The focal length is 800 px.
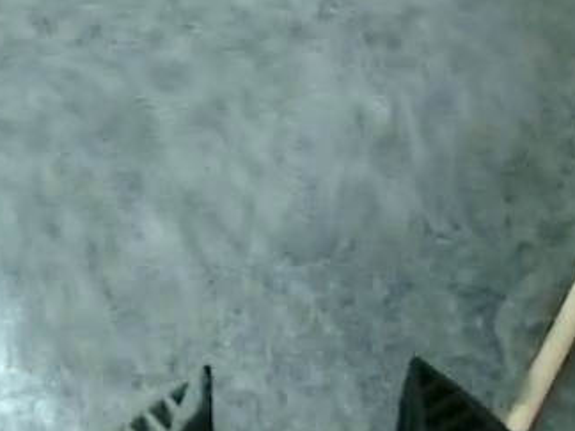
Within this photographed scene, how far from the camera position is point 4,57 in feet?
0.66

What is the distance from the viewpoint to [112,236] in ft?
0.63

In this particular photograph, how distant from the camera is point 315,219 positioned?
188 millimetres

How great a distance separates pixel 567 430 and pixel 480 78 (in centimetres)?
8.3

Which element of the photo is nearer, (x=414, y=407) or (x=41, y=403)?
(x=414, y=407)

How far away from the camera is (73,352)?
7.42 inches

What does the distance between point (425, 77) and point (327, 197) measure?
3.6 centimetres

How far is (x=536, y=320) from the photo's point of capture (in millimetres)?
179

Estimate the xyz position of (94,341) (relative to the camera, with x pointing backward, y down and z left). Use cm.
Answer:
(-18.8, 3.0, 4.6)

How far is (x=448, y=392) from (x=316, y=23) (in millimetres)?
105

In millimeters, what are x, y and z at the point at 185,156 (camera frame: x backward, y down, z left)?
(-193, -14, 24)

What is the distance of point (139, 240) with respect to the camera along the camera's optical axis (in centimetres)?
19.1

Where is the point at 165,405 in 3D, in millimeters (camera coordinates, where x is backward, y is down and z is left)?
(-117, 28, 18)

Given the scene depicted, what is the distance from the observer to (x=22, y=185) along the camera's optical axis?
0.20m

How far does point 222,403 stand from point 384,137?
0.07 m

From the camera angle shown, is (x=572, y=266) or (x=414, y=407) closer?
(x=414, y=407)

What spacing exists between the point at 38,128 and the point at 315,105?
0.07 m

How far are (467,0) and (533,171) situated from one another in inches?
1.69

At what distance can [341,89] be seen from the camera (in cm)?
19.2

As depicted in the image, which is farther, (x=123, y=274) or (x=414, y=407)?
(x=123, y=274)

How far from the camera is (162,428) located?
4.37 inches
